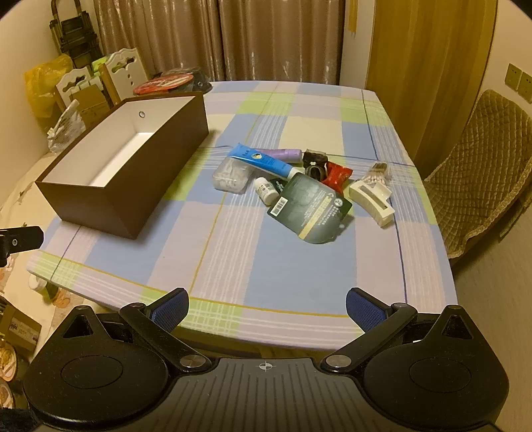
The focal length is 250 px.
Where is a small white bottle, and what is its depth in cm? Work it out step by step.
Position in the image: (265, 189)
Edge pixels: (256, 178), (274, 202)
Span in the image = sqrt((274 - 256)^2 + (202 - 178)^2) = 30 px
True span: about 5.2 cm
Depth = focal length * true span / span in the image = 250 * 5.2 / 30 = 43.3 cm
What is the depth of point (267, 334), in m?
0.28
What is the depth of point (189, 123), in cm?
46.8
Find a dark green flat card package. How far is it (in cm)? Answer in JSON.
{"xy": [311, 213], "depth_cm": 37.4}
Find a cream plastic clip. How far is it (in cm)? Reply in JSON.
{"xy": [372, 198], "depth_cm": 38.8}
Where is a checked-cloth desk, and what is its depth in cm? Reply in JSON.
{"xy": [253, 259], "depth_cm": 34.9}
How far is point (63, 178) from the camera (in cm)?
39.6
